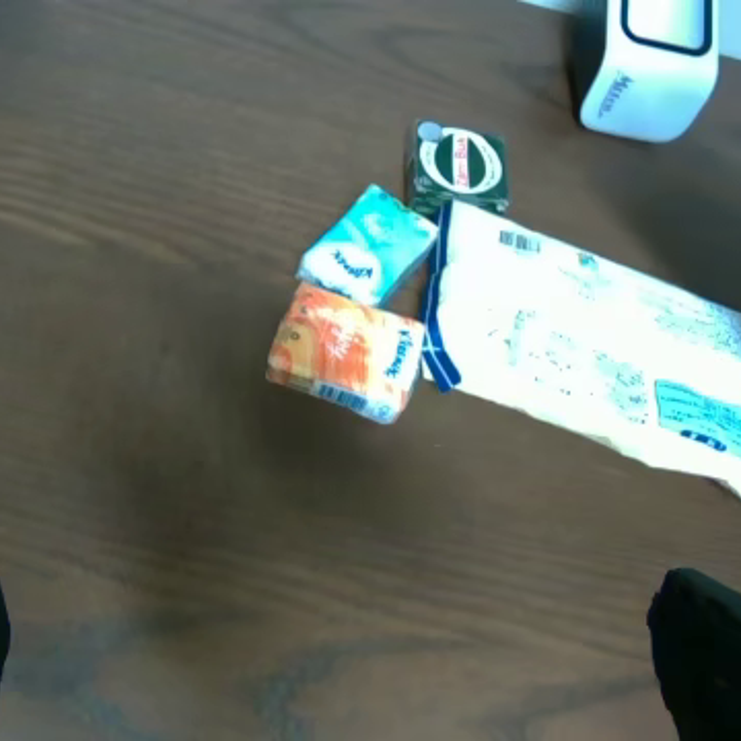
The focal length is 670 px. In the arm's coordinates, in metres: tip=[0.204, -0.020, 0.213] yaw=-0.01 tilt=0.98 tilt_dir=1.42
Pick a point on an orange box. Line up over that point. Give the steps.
Orange box: pixel (348, 348)
Spot straight below the gripper: (215, 695)
Gap right in the picture ≈ 0.052 m
Gap up in the picture ≈ 0.162 m
Picture right, in the arm's axes = (cos(yaw), sin(yaw)) = (cos(-0.01), sin(-0.01)) = (1.000, -0.010)
Picture up, in the arm's axes = (-sin(yaw), cos(yaw)) = (0.010, 1.000)
Move = gap right * picture right + gap up * picture up = 0.052 * (1.000, -0.010) + 0.162 * (0.010, 1.000) = (0.054, 0.161) m
Target = tip + move = (0.204, -0.020) + (0.054, 0.161) = (0.258, 0.141) m
Distance to move = sqrt(0.054^2 + 0.161^2) = 0.170 m
Lined up before moving (within 0.02 m)? 0.170 >= 0.02, so no
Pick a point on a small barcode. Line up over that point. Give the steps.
Small barcode: pixel (517, 239)
Spot straight below the gripper: (215, 695)
Gap right in the picture ≈ 0.149 m
Gap up in the picture ≈ 0.236 m
Picture right, in the arm's axes = (cos(yaw), sin(yaw)) = (cos(-0.01), sin(-0.01)) = (1.000, -0.010)
Picture up, in the arm's axes = (-sin(yaw), cos(yaw)) = (0.010, 1.000)
Move = gap right * picture right + gap up * picture up = 0.149 * (1.000, -0.010) + 0.236 * (0.010, 1.000) = (0.151, 0.235) m
Target = tip + move = (0.204, -0.020) + (0.151, 0.235) = (0.355, 0.215) m
Distance to move = sqrt(0.151^2 + 0.235^2) = 0.279 m
Lined up before moving (within 0.02 m)? 0.279 >= 0.02, so no
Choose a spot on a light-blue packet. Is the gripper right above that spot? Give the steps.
Light-blue packet: pixel (363, 258)
Spot straight below the gripper: (215, 695)
Gap right in the picture ≈ 0.060 m
Gap up in the picture ≈ 0.218 m
Picture right, in the arm's axes = (cos(yaw), sin(yaw)) = (cos(-0.01), sin(-0.01)) = (1.000, -0.010)
Picture up, in the arm's axes = (-sin(yaw), cos(yaw)) = (0.010, 1.000)
Move = gap right * picture right + gap up * picture up = 0.060 * (1.000, -0.010) + 0.218 * (0.010, 1.000) = (0.062, 0.217) m
Target = tip + move = (0.204, -0.020) + (0.062, 0.217) = (0.266, 0.197) m
Distance to move = sqrt(0.062^2 + 0.217^2) = 0.226 m
Lined up (within 0.02 m)? 0.226 >= 0.02, so no
